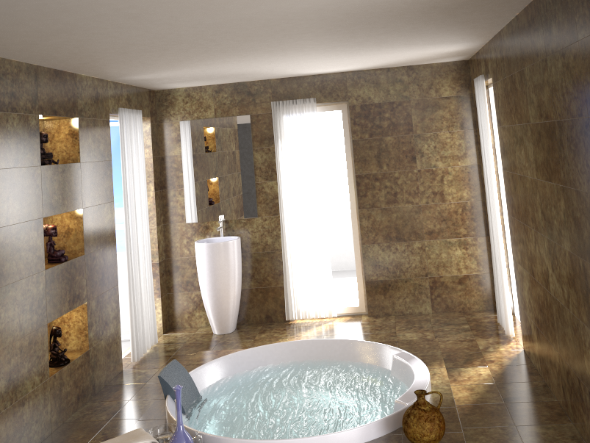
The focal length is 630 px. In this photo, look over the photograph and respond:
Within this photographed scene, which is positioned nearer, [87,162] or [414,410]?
[414,410]

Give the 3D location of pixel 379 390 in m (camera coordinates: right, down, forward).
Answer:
(0.58, 1.11, 4.65)

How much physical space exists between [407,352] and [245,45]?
252 cm

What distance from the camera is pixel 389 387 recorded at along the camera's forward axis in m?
4.70

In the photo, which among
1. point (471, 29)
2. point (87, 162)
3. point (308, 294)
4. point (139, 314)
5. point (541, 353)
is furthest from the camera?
point (308, 294)

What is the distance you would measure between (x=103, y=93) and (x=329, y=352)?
288 cm

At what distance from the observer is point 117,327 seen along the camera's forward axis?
5765 mm

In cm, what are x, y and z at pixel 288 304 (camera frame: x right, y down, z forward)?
(-6, 81, 680)

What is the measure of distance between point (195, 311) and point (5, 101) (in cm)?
347

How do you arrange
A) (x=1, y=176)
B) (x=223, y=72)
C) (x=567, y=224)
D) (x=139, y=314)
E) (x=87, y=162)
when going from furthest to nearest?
(x=139, y=314), (x=223, y=72), (x=87, y=162), (x=1, y=176), (x=567, y=224)

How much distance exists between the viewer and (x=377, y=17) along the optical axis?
365 centimetres

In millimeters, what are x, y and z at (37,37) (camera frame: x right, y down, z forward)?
(-1457, -1020, 3482)

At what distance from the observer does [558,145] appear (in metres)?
3.46

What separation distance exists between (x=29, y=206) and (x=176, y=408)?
170cm

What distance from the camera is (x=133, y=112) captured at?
6.06 metres

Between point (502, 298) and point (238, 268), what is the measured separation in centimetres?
251

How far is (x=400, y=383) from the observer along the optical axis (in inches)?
187

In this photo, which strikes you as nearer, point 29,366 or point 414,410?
point 414,410

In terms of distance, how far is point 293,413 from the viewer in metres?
4.41

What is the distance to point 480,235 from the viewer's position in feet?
21.3

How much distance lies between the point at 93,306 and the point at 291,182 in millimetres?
2284

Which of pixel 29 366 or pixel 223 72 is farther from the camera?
pixel 223 72

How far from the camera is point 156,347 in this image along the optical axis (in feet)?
21.1
